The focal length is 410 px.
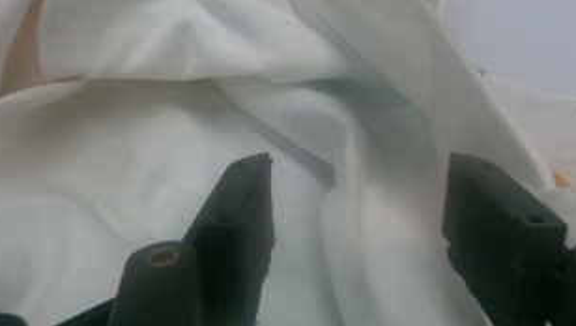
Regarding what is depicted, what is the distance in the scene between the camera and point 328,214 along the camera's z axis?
0.588ft

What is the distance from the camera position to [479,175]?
8.7cm

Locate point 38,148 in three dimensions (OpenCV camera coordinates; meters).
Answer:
(-0.120, -0.007, 0.206)

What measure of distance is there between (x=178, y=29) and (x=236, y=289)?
0.156m

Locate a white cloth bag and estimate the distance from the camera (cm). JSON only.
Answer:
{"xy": [143, 126], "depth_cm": 22.0}

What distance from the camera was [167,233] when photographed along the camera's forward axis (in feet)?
0.611

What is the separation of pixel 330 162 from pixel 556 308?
13.9 cm

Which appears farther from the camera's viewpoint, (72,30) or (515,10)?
(515,10)

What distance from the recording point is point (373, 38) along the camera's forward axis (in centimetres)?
18.4

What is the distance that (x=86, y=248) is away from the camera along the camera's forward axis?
0.599 ft

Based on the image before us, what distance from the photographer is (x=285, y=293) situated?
164 millimetres

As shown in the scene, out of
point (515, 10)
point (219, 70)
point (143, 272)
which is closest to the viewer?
point (143, 272)

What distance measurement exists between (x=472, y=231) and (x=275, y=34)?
145mm

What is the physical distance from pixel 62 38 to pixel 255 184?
0.488 ft

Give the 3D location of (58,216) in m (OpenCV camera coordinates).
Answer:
(-0.102, 0.024, 0.191)

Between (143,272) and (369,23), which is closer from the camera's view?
(143,272)

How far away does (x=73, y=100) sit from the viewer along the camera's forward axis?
0.216 m

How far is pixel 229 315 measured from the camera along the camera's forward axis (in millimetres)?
76
